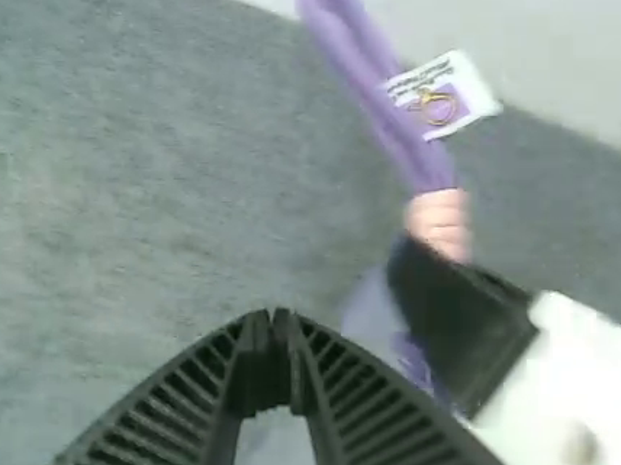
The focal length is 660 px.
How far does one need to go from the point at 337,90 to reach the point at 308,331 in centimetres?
27.9

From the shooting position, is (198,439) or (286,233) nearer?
(198,439)

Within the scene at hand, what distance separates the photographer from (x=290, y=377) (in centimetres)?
11.8

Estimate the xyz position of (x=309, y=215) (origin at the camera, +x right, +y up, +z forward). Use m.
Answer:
(0.000, 0.010, 0.365)

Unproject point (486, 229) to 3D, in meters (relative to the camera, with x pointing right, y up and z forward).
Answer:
(0.109, 0.002, 0.409)

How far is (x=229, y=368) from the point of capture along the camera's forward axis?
0.110 meters

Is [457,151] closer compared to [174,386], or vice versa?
[174,386]

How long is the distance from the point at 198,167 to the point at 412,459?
0.281m

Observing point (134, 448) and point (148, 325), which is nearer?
point (134, 448)

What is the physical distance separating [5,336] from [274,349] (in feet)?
0.752

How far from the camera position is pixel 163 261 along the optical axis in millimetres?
336

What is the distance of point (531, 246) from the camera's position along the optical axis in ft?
1.379

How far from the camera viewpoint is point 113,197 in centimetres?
33.4

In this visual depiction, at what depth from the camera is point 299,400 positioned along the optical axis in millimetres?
114

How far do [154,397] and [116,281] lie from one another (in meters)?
0.237

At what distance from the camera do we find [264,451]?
0.328m

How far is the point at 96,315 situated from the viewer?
321 millimetres

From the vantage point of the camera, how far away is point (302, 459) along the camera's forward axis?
335 mm

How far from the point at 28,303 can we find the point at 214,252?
0.300 feet

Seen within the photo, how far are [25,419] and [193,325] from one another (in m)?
0.086

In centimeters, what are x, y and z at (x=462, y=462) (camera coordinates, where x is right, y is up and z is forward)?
(1.9, -2.9, 8.4)
